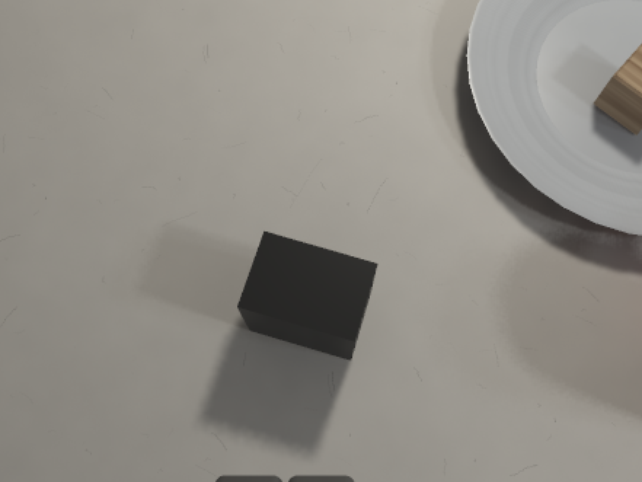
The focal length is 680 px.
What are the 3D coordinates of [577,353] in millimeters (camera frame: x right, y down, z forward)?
(138, 60, 359)

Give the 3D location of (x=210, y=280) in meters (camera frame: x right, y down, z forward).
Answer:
(-0.060, 0.022, 0.374)

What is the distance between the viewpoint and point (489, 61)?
40.1 centimetres

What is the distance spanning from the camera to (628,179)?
385mm

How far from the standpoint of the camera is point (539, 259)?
0.376 meters

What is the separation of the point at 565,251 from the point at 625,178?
0.187ft

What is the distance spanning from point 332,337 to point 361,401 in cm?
5.7

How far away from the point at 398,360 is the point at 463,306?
47 mm

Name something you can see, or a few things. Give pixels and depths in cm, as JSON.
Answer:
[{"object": "block", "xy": [307, 294], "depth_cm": 31.6}, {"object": "plate", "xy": [591, 28], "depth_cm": 42.2}]

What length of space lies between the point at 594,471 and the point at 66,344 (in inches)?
11.11

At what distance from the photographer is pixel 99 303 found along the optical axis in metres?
0.371

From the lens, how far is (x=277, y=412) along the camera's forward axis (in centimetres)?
35.1

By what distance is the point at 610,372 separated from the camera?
35.5cm

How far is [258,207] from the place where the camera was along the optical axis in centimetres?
38.8

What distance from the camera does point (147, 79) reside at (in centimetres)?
41.6
